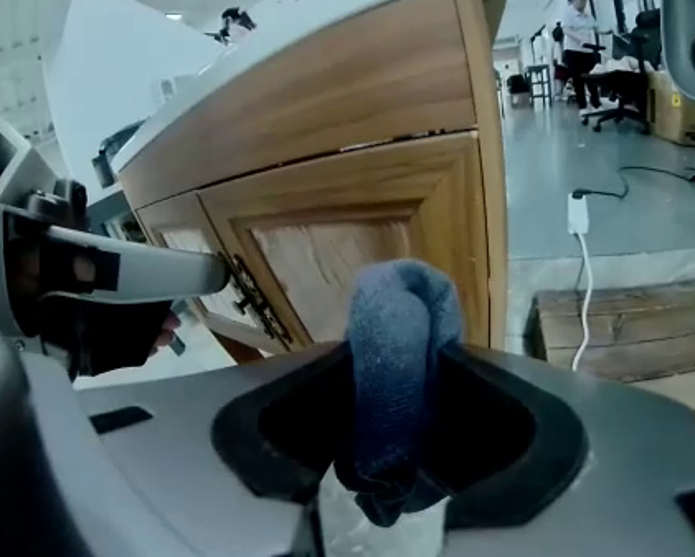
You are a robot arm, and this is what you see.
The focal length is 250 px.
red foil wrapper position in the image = not visible
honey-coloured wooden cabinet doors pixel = <339, 260>
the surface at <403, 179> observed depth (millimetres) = 135
